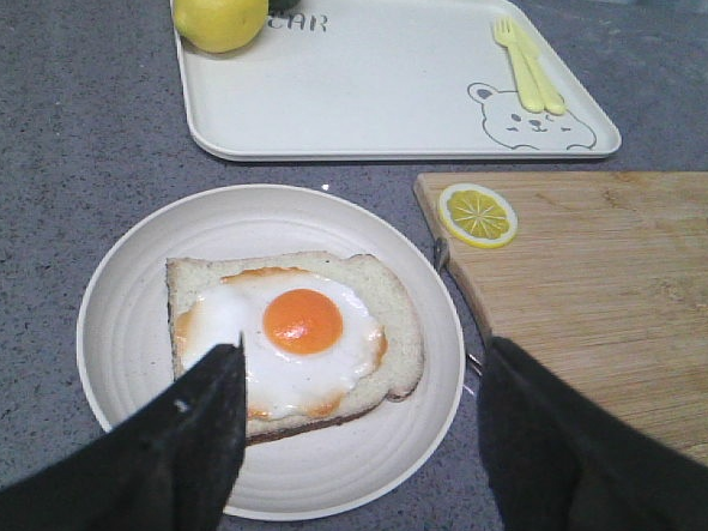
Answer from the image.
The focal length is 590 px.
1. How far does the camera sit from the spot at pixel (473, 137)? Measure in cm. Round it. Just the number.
49
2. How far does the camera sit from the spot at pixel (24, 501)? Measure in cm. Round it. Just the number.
7
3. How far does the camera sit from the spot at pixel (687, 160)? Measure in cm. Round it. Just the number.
55
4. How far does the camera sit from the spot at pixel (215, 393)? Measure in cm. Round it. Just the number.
9
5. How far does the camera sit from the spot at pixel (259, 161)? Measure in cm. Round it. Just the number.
41
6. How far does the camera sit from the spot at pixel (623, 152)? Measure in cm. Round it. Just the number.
54
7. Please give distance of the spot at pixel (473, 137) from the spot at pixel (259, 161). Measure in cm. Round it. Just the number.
19
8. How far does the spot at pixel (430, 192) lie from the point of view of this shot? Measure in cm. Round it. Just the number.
42
